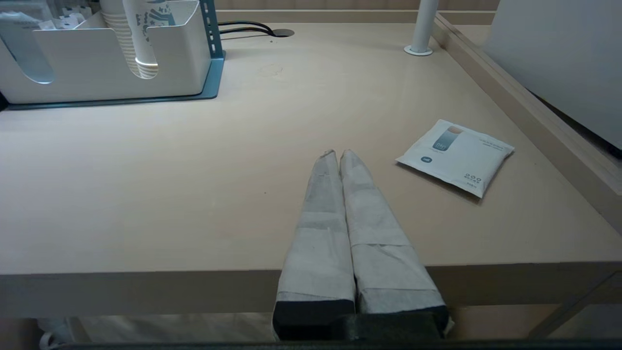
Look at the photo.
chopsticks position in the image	not found
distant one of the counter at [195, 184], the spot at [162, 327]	the spot at [162, 327]
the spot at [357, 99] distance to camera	49.2 cm
